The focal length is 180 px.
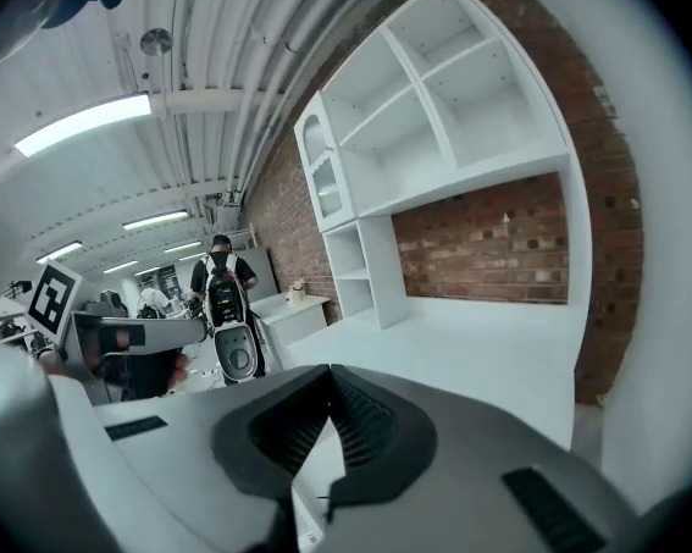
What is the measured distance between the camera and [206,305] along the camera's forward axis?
1.20 meters

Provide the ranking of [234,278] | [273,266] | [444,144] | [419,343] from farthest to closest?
[273,266] > [234,278] > [419,343] > [444,144]

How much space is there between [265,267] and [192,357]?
212.1cm

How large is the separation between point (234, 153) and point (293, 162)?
77.3 cm

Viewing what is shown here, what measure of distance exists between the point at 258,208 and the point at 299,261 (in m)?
1.47

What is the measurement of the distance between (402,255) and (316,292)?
3.683 feet

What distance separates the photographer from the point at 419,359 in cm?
55.6

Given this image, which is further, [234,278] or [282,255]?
[282,255]

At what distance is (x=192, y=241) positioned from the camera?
3701 millimetres

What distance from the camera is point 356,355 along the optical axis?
66.9 centimetres

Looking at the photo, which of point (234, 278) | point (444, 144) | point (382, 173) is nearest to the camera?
point (444, 144)

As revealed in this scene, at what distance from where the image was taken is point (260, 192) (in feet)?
7.94

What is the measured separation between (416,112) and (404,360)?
0.86m

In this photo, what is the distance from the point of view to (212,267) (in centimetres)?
126.2

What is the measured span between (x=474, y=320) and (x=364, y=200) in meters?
0.66

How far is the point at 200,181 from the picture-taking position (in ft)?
7.90

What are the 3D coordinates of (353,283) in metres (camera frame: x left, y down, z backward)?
(-0.042, 0.042, -1.045)

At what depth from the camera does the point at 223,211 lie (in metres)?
3.23

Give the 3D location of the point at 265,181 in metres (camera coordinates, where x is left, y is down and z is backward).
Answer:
(1.068, -1.289, -2.176)

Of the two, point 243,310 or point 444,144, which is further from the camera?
point 243,310

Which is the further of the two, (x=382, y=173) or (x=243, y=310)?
(x=243, y=310)

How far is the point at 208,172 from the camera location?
2275 millimetres

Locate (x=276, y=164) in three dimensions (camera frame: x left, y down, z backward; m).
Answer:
(0.772, -1.279, -1.808)
